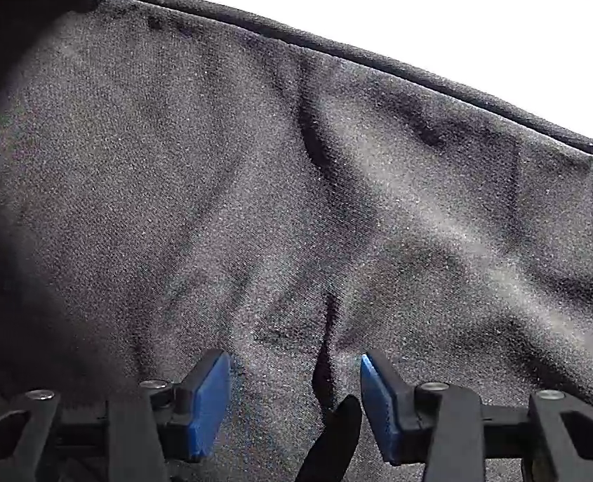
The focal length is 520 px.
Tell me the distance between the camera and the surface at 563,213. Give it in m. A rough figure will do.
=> 0.19 meters
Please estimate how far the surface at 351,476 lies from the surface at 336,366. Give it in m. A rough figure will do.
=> 0.04 meters
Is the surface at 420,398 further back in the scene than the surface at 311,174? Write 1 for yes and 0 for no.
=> 0
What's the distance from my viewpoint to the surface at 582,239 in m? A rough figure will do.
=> 0.18 meters
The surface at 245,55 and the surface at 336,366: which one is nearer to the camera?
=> the surface at 336,366
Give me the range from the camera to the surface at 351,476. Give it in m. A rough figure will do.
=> 0.18 meters
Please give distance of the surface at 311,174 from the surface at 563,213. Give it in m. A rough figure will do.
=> 0.10 meters
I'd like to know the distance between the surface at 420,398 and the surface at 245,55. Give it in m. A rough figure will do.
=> 0.19 meters
